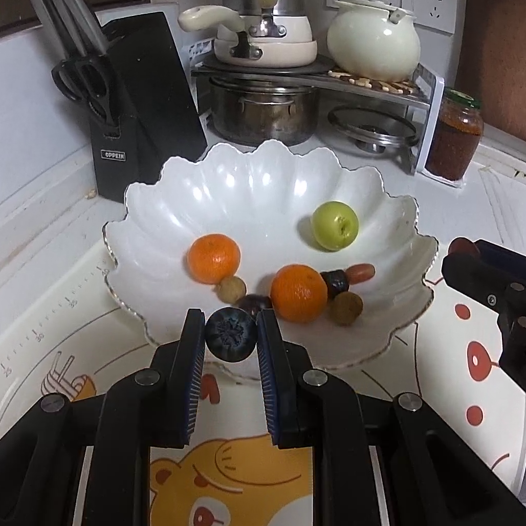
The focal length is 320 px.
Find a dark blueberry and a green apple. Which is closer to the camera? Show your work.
Dark blueberry: at (229, 328), depth ~ 11.5 cm
Green apple: at (334, 222), depth ~ 28.7 cm
Comparison: 11.5 < 28.7
Closer to the camera: dark blueberry
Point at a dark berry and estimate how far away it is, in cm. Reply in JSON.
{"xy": [252, 303], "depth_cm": 24.1}
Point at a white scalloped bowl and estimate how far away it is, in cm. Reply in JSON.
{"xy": [260, 197], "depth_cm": 36.6}
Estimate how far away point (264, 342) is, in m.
0.098
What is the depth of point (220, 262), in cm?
26.9
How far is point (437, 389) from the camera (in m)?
0.199
